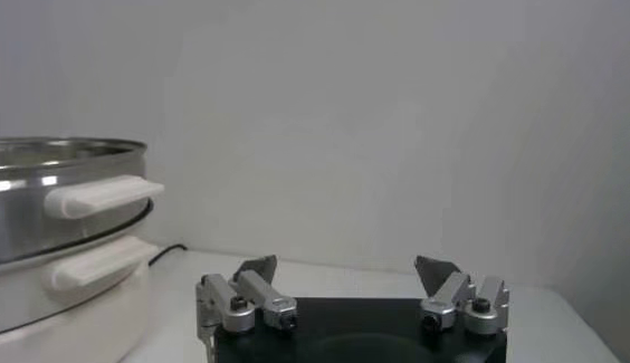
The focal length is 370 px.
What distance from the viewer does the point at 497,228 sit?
564 millimetres

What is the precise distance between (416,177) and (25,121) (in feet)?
2.52

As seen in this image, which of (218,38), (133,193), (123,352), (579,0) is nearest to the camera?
(133,193)

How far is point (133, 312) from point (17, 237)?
0.500 feet

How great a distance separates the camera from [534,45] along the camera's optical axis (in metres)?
0.50

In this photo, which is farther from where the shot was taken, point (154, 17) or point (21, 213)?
point (154, 17)

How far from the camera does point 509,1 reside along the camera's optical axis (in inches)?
19.37

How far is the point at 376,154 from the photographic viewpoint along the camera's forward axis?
58.3cm

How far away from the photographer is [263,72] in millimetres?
601

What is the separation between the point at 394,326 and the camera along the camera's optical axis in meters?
0.15

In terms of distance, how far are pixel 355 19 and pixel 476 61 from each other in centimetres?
18.9

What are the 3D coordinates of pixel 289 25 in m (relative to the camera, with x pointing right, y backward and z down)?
(-0.039, -0.575, -0.247)

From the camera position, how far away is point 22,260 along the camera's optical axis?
0.29 meters

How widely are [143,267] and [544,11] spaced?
616mm

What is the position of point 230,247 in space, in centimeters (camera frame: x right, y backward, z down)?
(-15.5, -68.3, 12.1)

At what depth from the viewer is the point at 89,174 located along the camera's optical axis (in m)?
0.33

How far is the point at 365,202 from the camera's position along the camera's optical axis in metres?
0.60

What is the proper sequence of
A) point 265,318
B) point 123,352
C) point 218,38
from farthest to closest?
point 218,38
point 123,352
point 265,318

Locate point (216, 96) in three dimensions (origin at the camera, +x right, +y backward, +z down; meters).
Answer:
(-0.169, -0.632, -0.146)

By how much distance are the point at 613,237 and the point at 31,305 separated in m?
0.71

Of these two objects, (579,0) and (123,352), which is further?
(579,0)

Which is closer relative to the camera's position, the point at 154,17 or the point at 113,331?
the point at 113,331

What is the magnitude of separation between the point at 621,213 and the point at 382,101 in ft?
1.29
